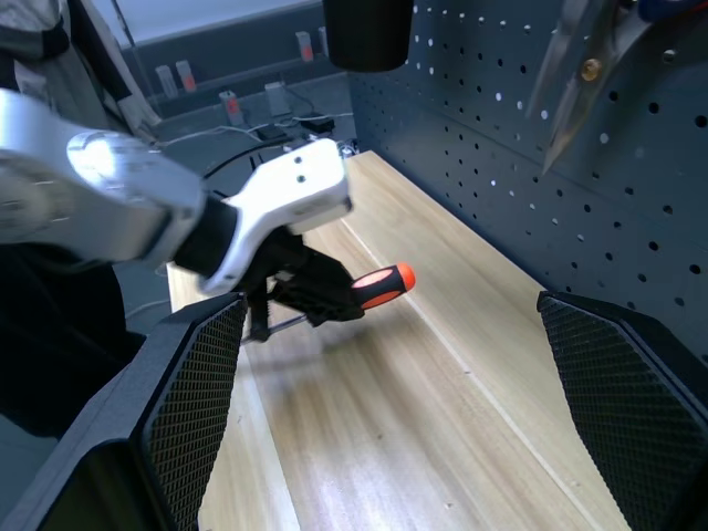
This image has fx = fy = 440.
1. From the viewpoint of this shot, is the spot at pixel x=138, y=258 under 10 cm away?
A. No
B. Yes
A
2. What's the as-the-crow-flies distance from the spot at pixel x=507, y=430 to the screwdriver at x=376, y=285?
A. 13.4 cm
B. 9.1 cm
A
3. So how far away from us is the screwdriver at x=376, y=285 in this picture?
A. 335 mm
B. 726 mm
A
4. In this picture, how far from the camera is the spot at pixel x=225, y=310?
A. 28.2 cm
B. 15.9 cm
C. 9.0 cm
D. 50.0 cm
C
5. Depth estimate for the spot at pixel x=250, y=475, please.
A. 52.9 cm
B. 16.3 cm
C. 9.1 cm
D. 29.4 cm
D
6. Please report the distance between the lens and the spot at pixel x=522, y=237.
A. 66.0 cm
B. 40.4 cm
B
